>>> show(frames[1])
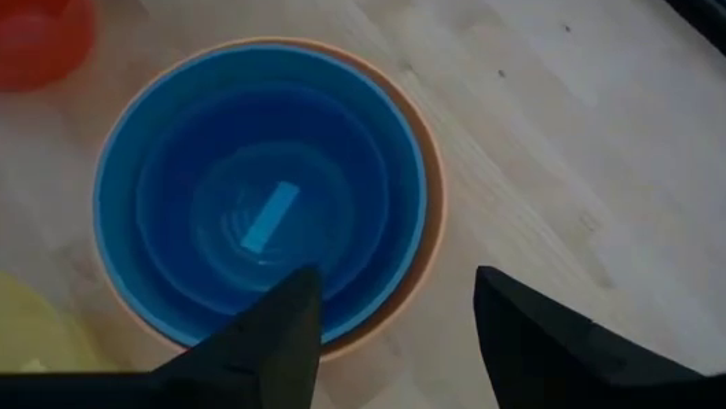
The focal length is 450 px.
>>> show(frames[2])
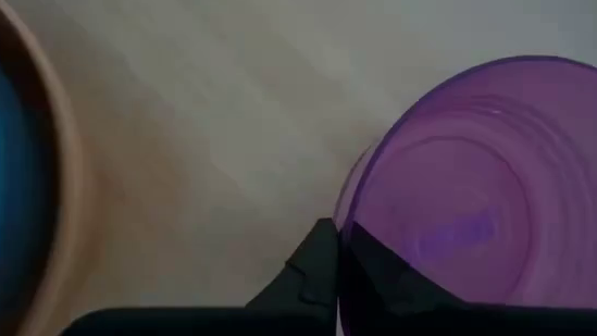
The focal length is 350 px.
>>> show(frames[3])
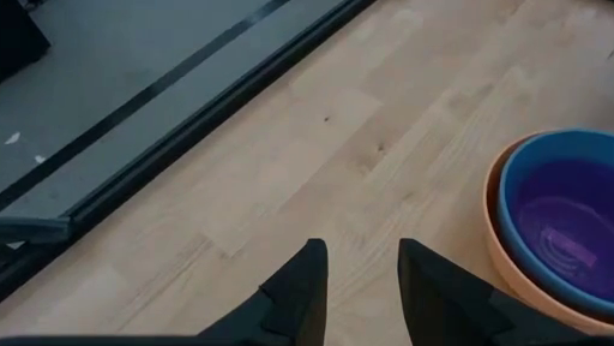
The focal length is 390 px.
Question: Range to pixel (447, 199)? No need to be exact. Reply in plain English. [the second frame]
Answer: The camera is 14 centimetres from pixel (447, 199).

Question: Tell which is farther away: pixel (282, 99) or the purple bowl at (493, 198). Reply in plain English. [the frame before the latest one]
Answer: It would be pixel (282, 99).

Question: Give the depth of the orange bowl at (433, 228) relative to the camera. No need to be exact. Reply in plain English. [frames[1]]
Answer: Close to 22 centimetres.

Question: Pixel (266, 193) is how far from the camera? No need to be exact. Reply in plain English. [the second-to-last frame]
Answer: Around 17 centimetres.

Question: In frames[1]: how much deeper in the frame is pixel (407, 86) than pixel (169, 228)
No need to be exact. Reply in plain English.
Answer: Pixel (407, 86) is 9 centimetres farther back.

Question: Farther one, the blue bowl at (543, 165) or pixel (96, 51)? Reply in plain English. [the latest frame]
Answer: Pixel (96, 51), I'd say.

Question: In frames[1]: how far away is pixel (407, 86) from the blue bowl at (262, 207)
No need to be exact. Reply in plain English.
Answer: It comes to 14 centimetres.

